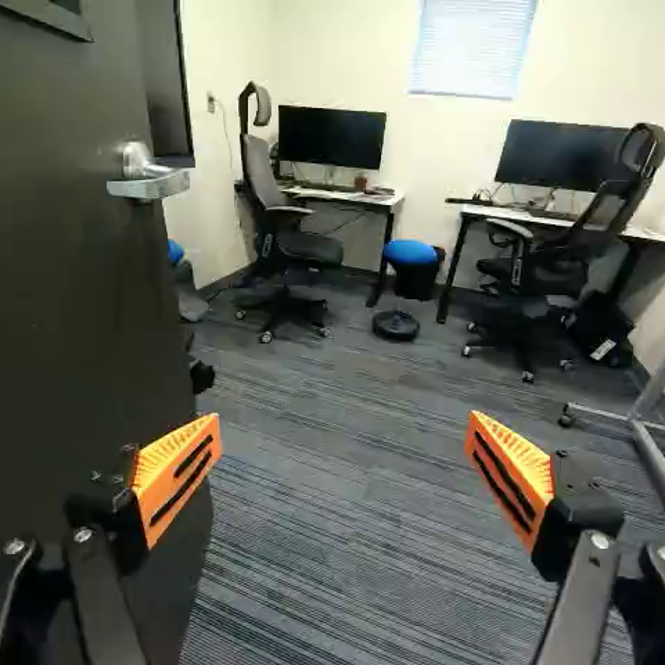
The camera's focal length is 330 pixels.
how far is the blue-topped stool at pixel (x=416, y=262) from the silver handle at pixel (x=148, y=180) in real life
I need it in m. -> approx. 1.627m
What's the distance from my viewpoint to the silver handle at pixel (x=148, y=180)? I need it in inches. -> approx. 17.3in
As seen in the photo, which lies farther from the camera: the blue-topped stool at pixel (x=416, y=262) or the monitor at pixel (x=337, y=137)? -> the monitor
